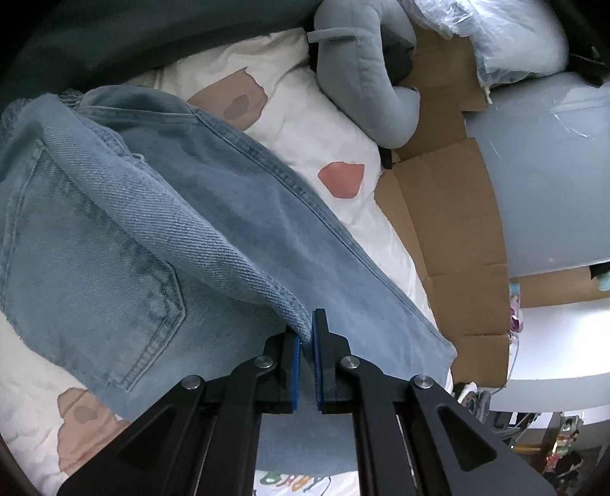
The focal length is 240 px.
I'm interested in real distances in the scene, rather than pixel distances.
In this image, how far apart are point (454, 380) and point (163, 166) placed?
3.069ft

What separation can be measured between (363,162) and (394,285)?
0.229m

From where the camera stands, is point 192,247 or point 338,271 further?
point 338,271

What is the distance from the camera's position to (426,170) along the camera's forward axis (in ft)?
1.589

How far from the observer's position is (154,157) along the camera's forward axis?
0.179m

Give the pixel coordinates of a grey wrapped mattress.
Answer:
[549, 183]

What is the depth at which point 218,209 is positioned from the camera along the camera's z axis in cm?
21.7

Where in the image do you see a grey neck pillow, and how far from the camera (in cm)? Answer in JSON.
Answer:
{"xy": [366, 76], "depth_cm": 21.7}

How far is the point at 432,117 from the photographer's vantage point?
0.381 metres

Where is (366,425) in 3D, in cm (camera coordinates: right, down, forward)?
(1.6, 4.4, 4.8)

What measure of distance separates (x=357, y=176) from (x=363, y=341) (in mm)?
250

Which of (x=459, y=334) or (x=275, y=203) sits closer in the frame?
(x=275, y=203)

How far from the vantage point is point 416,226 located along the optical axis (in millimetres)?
552

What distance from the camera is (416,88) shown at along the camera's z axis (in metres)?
0.346

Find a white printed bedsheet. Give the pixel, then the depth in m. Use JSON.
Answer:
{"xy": [305, 126], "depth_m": 0.255}

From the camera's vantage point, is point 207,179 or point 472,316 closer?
point 207,179

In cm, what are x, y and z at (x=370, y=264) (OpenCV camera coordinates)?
(10.2, 1.3, 36.4)

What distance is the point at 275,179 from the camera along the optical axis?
0.254 meters

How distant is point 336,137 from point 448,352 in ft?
2.099

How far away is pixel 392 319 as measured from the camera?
407 millimetres
